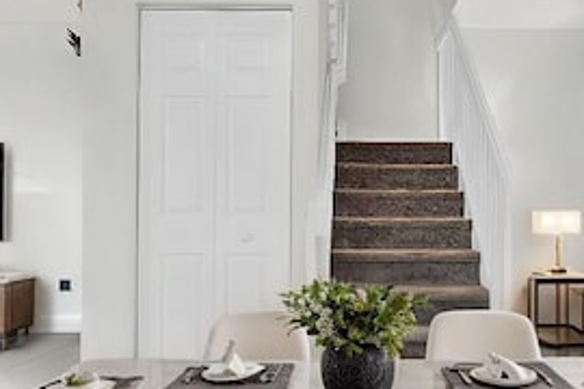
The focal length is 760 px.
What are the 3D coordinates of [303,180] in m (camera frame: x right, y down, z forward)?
(0.07, -0.07, 4.08)

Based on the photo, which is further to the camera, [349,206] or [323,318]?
[349,206]

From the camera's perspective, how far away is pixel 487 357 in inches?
89.6

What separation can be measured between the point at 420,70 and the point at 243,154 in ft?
13.4

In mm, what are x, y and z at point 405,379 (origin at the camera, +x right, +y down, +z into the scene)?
(324, 522, 2119)

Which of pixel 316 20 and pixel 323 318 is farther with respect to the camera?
pixel 316 20

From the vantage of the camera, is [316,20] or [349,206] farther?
[349,206]

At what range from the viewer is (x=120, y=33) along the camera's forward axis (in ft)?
13.6

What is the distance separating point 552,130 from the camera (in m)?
6.93

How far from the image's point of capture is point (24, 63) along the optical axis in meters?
7.17

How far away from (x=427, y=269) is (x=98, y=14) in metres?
2.56

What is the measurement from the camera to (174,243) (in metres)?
4.13

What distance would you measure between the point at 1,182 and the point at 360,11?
3.77 m

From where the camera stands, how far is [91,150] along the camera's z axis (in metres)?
4.15

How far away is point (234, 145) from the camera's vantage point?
4134 mm

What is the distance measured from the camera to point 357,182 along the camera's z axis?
6.05 metres

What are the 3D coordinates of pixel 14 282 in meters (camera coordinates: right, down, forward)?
(-2.28, 0.73, 6.61)

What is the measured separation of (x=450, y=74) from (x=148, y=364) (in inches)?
180

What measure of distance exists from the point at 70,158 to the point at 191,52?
3.30 m

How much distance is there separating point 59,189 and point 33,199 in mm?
249

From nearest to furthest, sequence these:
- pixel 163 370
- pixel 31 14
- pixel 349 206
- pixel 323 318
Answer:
pixel 323 318 < pixel 163 370 < pixel 349 206 < pixel 31 14

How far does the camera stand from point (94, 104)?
164 inches

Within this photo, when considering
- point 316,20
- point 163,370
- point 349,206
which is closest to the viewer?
point 163,370
